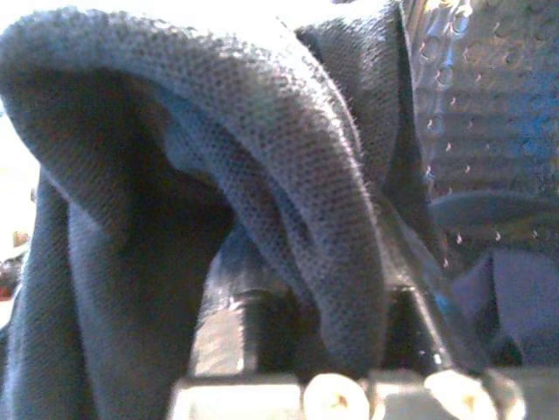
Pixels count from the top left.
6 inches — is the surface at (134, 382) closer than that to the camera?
Yes.

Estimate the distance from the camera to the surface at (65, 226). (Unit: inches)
2.9

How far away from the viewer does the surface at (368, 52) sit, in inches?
2.9

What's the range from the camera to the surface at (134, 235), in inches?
2.8

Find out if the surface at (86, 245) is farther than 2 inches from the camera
Yes.

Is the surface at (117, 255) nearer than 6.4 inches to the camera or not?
Yes.

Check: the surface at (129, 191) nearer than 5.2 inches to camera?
Yes.

